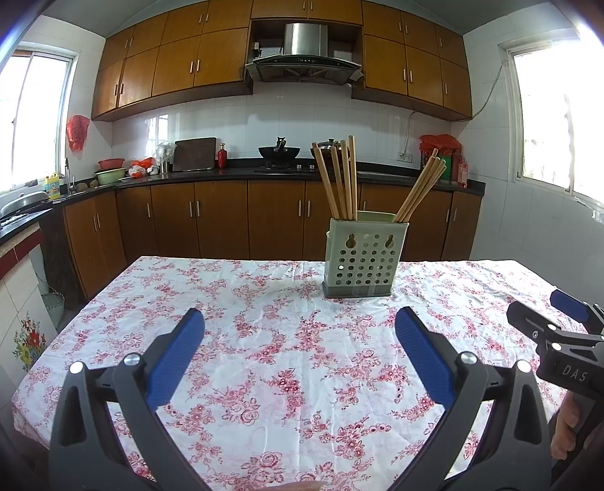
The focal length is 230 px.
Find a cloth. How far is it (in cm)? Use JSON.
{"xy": [298, 384], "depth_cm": 21.8}
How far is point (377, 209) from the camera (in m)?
1.484
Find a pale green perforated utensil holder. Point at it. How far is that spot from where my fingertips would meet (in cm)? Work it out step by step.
Where the fingertips would meet: at (300, 306), depth: about 13.1 cm
Pale green perforated utensil holder: at (363, 249), depth: about 35.3 cm
Ahead = object depth - fingertip depth = 35.3 - 13.1 = 22.2 cm
Right of the fingertips: about 9.8 cm
Down from the fingertips: about -2.9 cm
Distance = sqrt(ahead^2 + right^2 + down^2) = sqrt(22.2^2 + 9.8^2 + (-2.9)^2) = 24.4 cm
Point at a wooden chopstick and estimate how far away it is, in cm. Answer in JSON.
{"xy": [319, 156], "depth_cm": 26.9}
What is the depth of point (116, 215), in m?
1.366
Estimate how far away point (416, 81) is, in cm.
131.0
